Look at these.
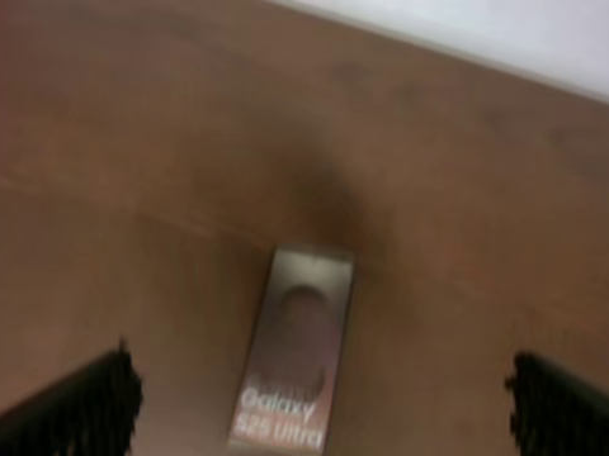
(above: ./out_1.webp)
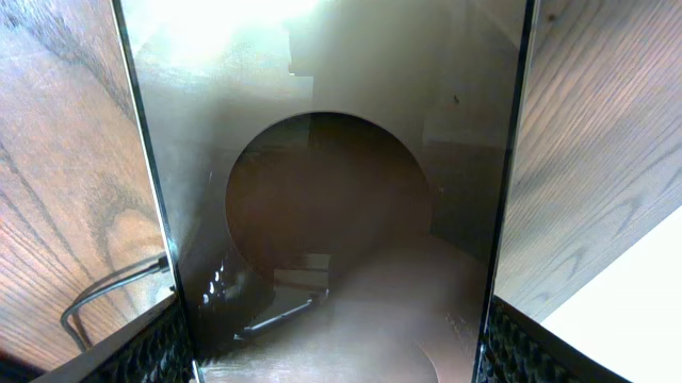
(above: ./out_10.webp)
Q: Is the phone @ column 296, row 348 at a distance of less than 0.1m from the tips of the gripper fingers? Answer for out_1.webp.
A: Nope
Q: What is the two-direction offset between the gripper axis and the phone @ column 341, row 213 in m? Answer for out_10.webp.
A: 0.000m right, then 0.032m up
